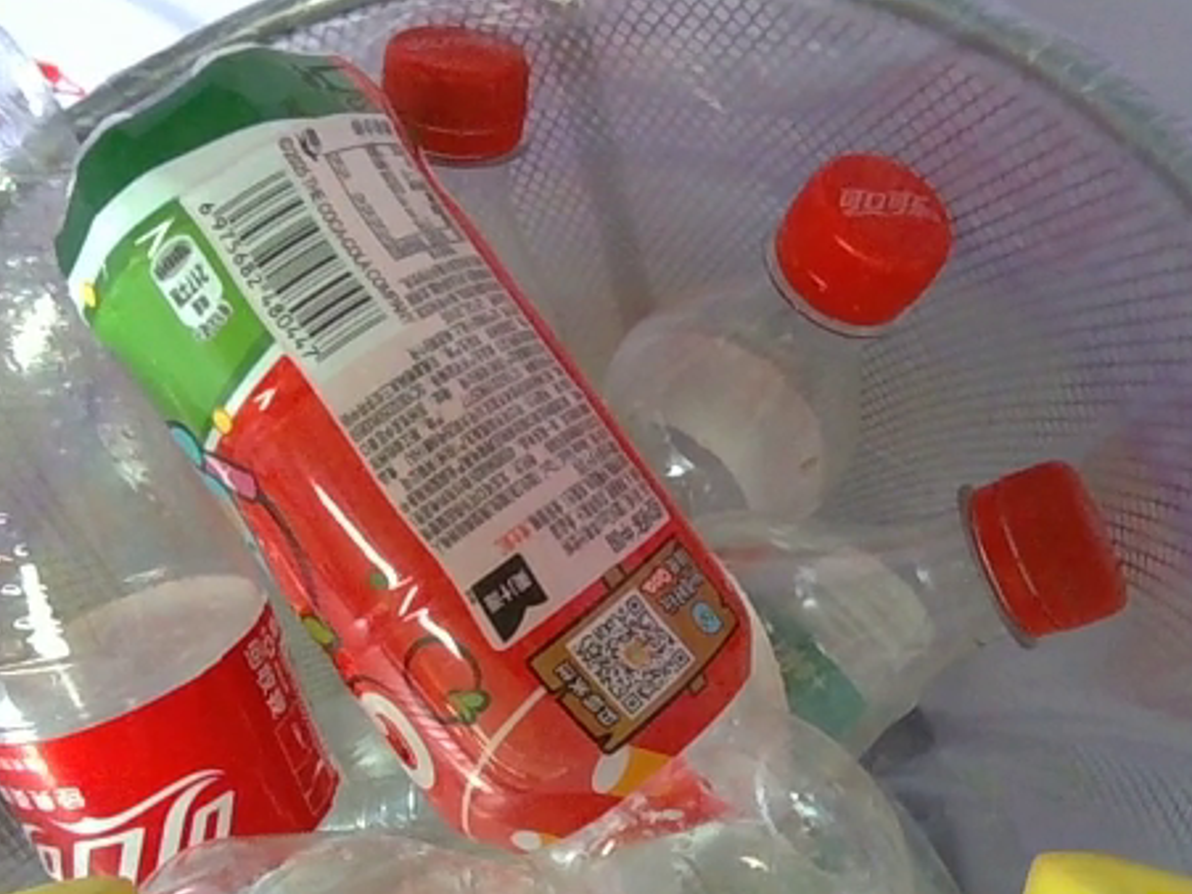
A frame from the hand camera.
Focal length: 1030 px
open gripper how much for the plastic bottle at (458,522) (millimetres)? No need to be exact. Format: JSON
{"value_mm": 54}

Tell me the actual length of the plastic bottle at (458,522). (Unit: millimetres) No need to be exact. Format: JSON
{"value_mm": 125}

